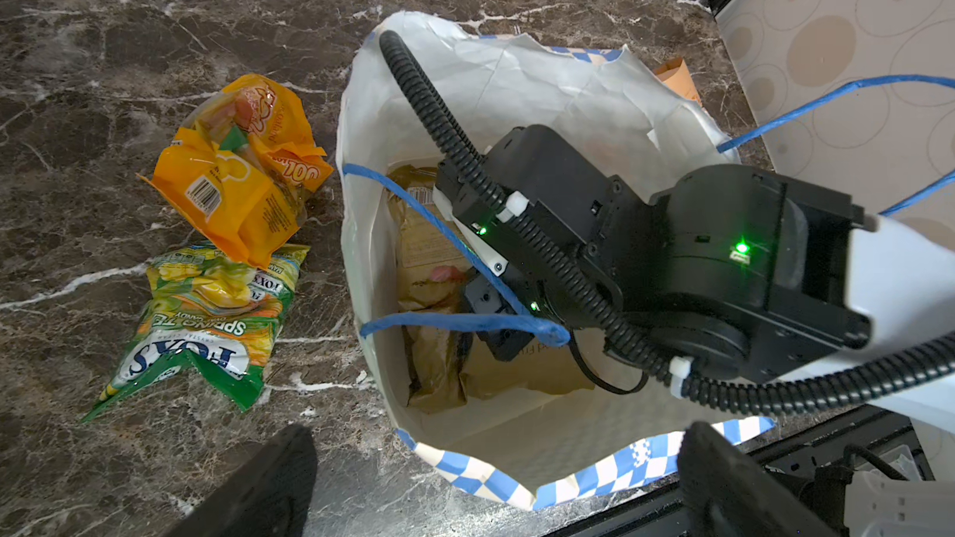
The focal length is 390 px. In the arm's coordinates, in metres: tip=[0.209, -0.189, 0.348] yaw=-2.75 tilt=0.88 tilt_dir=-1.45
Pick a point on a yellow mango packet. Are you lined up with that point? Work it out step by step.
Yellow mango packet: at (240, 171)
Spot straight below the gripper: (387, 404)
Error right in the image ≈ -0.144 m
Error up in the image ≈ 0.174 m
Image right, in the arm's axes = (cos(yaw), sin(yaw)) = (cos(-2.75), sin(-2.75)) = (-0.924, -0.382)
Image up, in the arm's axes = (-sin(yaw), cos(yaw)) = (0.382, -0.924)
Move = error right × image right + error up × image up = -0.144 × (-0.924, -0.382) + 0.174 × (0.382, -0.924) = (0.200, -0.106) m
Goal = tip + move = (0.209, -0.189) + (0.200, -0.106) = (0.409, -0.295) m
Length of the move = √(0.200² + (-0.106)²) = 0.226 m
Lined up (within 0.02 m)? 0.226 ≥ 0.02, so no
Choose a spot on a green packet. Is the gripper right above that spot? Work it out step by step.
Green packet: at (213, 317)
Spot straight below the gripper: (387, 404)
Error right in the image ≈ -0.152 m
Error up in the image ≈ 0.066 m
Image right, in the arm's axes = (cos(yaw), sin(yaw)) = (cos(-2.75), sin(-2.75)) = (-0.924, -0.382)
Image up, in the arm's axes = (-sin(yaw), cos(yaw)) = (0.382, -0.924)
Move = error right × image right + error up × image up = -0.152 × (-0.924, -0.382) + 0.066 × (0.382, -0.924) = (0.166, -0.003) m
Goal = tip + move = (0.209, -0.189) + (0.166, -0.003) = (0.375, -0.192) m
Length of the move = √(0.166² + (-0.003)²) = 0.166 m
Lined up (within 0.02 m)? 0.166 ≥ 0.02, so no
